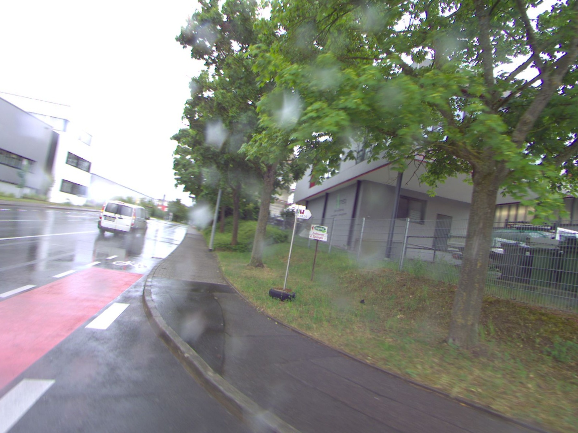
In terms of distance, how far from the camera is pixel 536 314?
19.7 feet

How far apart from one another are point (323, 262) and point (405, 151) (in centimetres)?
850

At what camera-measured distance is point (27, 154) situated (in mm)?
38253

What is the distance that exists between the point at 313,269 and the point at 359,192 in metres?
7.57

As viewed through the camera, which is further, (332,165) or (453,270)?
(453,270)

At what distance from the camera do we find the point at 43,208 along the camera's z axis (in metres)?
29.6

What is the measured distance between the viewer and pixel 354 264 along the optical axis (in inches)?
455

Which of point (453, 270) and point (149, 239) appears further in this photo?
point (149, 239)

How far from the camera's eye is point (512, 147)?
13.5ft

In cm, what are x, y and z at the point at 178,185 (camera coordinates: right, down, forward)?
(-946, -255, 3031)

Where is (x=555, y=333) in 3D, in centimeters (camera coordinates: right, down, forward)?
(398, 169, 544)

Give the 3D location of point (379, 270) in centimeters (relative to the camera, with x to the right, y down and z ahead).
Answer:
(263, 151, 1041)

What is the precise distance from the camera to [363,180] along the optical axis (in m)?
18.5

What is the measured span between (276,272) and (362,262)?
2883 mm

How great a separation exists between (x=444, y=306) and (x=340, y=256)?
21.2 ft

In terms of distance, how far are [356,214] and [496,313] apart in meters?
12.3

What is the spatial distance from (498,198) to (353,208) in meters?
14.0

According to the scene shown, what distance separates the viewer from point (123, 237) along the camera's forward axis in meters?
16.9

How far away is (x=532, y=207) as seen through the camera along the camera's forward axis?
13.4 feet

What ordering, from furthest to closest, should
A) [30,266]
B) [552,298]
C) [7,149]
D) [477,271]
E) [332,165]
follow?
[7,149] > [30,266] > [552,298] > [477,271] > [332,165]

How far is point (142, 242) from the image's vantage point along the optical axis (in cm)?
1899

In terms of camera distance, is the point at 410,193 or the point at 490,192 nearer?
the point at 490,192

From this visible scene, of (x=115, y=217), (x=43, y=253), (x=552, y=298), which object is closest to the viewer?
(x=552, y=298)
